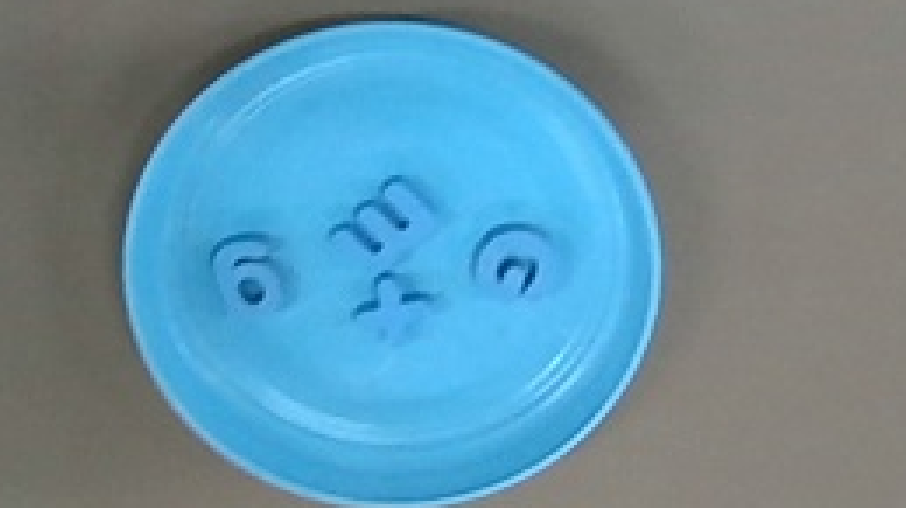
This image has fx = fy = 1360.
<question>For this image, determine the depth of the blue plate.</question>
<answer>0.510 m</answer>
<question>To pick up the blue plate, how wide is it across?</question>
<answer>0.197 m</answer>
